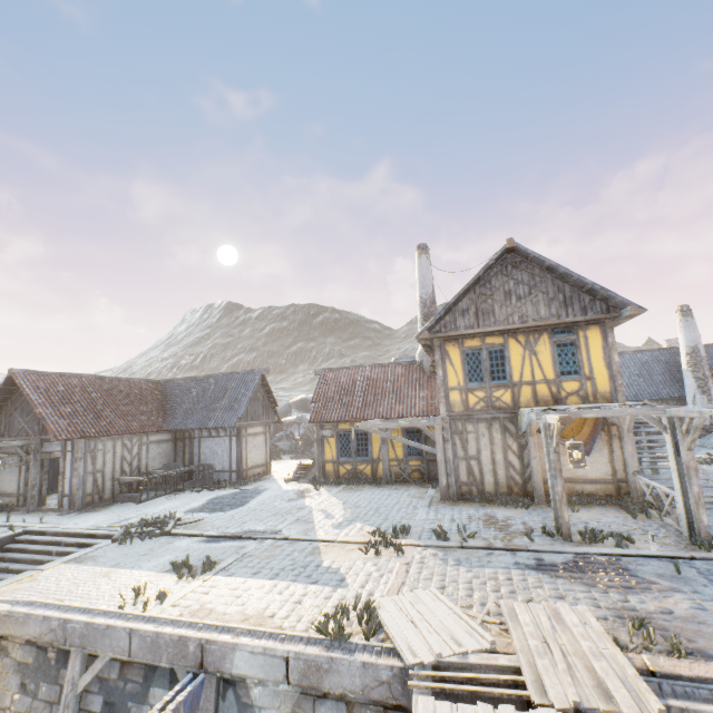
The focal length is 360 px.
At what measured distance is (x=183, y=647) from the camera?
18.2ft

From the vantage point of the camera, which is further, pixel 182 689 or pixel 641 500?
pixel 641 500

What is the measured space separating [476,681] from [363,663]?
1.46 metres

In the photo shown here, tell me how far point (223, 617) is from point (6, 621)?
14.2 feet

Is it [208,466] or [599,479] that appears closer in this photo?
[599,479]

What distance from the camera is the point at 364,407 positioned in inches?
688

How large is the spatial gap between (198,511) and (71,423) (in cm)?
708

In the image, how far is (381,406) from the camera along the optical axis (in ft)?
56.7

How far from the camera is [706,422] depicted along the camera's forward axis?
1866 centimetres

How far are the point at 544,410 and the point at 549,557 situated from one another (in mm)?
3607

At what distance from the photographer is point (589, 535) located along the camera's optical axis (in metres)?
8.36

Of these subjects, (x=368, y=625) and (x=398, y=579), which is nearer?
(x=368, y=625)

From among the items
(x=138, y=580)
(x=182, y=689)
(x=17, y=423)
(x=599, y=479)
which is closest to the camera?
(x=182, y=689)

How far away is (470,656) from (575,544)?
529 cm

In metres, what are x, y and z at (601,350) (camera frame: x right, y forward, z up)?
(8.22, 11.98, 0.21)

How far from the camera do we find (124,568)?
337 inches

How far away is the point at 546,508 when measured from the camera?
36.6 feet

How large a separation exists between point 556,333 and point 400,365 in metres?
8.15

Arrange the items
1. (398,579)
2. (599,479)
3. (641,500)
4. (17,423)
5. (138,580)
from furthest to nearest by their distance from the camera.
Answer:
(17,423)
(599,479)
(641,500)
(138,580)
(398,579)

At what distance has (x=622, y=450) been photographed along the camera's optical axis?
11.5 m

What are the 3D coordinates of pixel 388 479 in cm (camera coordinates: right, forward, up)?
(143, 1611, -556)

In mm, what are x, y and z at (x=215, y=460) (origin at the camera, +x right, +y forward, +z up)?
(-7505, 18984, -5547)

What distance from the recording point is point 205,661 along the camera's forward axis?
5418 millimetres
